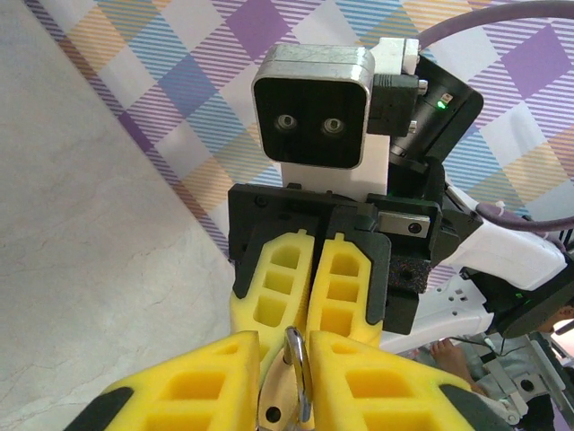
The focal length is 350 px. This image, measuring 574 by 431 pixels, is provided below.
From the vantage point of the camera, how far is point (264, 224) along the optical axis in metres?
0.151

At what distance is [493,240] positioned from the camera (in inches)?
12.23

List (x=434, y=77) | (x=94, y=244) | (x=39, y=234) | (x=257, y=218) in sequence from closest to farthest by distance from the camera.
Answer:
1. (x=257, y=218)
2. (x=434, y=77)
3. (x=39, y=234)
4. (x=94, y=244)

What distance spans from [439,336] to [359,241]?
1.115 feet

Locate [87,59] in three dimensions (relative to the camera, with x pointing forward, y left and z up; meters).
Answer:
(0.690, 0.385, 0.310)

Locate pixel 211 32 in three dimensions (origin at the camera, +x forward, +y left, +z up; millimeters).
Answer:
(655, 132, 344)

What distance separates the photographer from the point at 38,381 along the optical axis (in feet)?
0.908

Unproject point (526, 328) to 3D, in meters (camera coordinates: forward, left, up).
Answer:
(0.405, -0.283, -0.129)

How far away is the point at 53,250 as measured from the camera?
14.13 inches

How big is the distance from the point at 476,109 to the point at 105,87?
0.704 meters

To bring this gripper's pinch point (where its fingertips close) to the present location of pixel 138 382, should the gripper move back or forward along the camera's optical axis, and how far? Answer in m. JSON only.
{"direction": "back", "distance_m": 0.028}

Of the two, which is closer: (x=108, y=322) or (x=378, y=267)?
(x=378, y=267)

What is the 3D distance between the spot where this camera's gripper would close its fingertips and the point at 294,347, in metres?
0.012

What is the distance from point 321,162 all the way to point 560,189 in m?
0.729

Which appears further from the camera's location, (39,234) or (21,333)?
(39,234)

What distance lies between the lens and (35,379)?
0.276 meters

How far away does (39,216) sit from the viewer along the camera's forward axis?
368 millimetres

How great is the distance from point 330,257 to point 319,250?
0.059 feet

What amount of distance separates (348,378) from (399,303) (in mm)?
113

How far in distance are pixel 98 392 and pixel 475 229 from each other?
1.165 feet

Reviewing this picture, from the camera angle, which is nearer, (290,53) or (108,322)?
(290,53)

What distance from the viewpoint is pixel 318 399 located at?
75mm

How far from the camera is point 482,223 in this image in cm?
28.8

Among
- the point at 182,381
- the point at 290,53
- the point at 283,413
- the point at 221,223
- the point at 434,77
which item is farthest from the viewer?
the point at 221,223

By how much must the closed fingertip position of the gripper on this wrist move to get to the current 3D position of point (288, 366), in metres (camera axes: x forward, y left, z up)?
(0.017, -0.001, -0.012)

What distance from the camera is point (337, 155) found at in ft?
0.468

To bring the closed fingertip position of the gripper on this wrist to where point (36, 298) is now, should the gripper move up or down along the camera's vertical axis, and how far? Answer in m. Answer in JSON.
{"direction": "down", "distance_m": 0.039}
